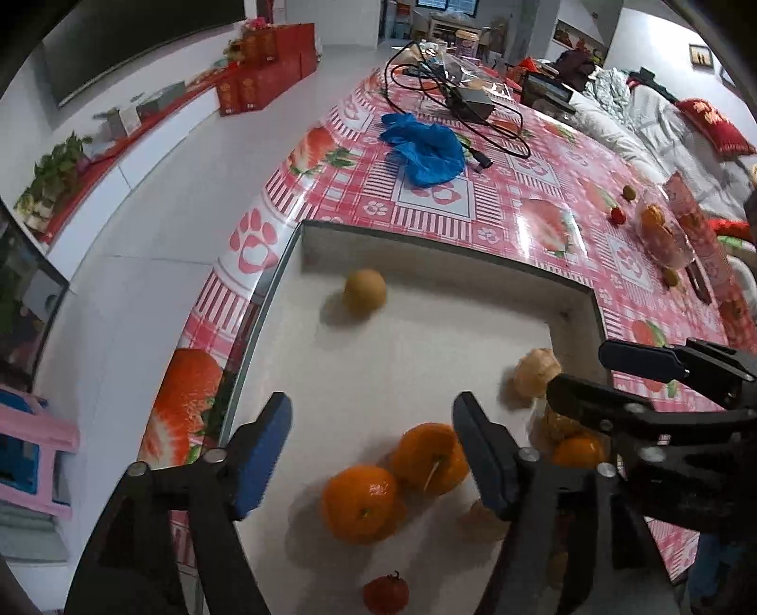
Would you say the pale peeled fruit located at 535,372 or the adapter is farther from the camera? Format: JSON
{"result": "adapter"}
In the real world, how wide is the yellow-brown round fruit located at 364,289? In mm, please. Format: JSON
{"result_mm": 28}
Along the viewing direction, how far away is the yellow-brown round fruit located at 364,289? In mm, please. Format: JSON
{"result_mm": 162}
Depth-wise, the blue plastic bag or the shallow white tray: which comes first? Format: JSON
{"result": "shallow white tray"}
